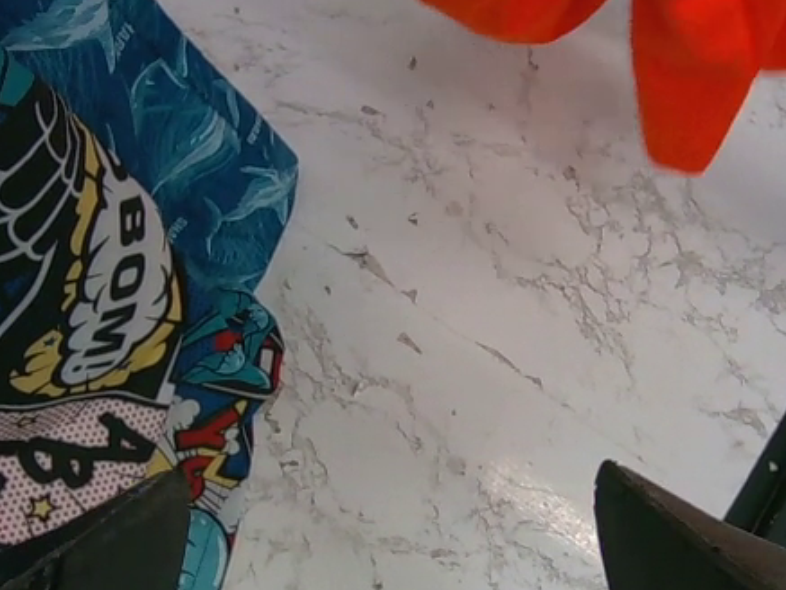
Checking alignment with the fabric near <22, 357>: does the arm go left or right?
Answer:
left
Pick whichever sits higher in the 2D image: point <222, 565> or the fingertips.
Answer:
the fingertips
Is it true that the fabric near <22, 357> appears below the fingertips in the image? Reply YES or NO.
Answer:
NO
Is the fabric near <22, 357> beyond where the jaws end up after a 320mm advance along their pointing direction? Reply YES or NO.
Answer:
NO
